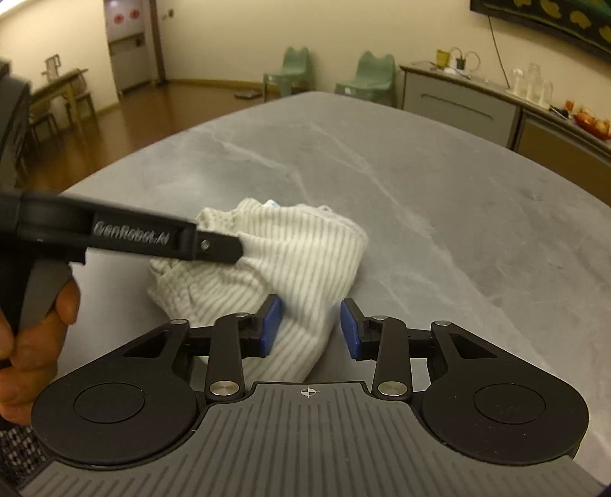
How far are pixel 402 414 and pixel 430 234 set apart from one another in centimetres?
18.2

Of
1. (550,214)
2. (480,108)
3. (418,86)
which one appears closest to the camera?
(550,214)

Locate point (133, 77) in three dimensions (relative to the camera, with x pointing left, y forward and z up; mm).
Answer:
(2715, 3136, 2604)

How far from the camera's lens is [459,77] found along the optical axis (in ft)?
3.467

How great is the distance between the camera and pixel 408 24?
1.235 metres

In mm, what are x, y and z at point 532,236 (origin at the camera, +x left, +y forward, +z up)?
(-200, 205, 11)

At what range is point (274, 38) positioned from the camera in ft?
6.248

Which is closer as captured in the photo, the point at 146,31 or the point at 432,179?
the point at 432,179

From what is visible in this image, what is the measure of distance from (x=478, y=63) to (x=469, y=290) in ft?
5.254

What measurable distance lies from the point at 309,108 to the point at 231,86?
2674 millimetres

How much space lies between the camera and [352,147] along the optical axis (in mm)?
327

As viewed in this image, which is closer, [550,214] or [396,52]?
[550,214]

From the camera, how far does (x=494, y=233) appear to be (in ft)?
0.690

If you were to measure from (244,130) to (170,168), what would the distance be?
5.04 inches

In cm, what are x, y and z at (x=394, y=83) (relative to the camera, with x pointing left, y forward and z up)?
(-49.3, 147.8, 99.4)

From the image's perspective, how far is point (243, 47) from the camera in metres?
2.184

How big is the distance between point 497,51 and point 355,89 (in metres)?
0.853

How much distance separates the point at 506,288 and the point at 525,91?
4.406 ft

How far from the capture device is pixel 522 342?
135 mm

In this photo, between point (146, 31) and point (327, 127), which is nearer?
point (327, 127)

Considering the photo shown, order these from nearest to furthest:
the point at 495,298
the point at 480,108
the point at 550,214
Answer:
1. the point at 495,298
2. the point at 550,214
3. the point at 480,108

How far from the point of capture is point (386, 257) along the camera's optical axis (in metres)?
0.194

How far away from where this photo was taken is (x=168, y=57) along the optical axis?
10.331ft
